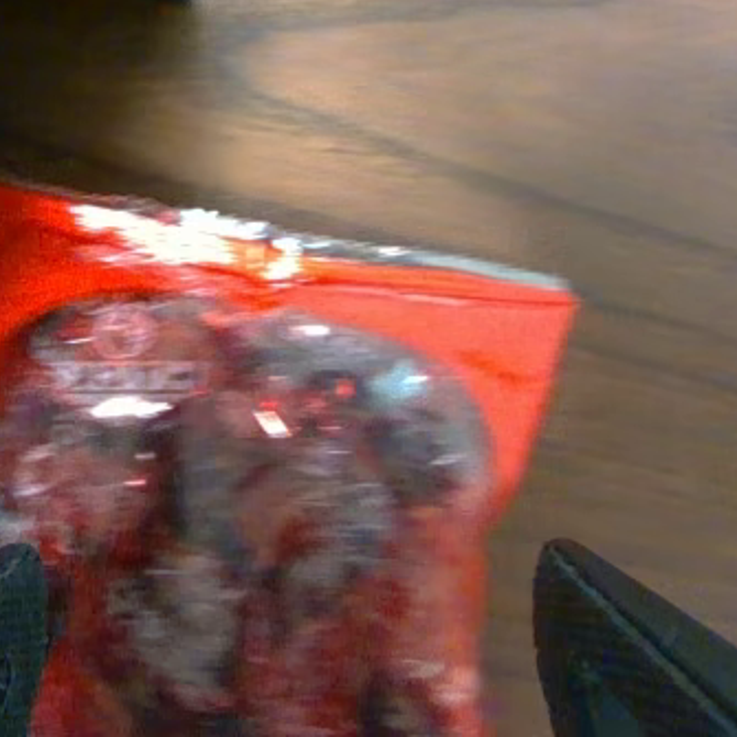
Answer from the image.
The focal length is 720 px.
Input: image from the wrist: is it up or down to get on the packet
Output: up
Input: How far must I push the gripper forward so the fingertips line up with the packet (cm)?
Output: 2.1
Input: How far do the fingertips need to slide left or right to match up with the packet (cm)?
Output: 0.4 left
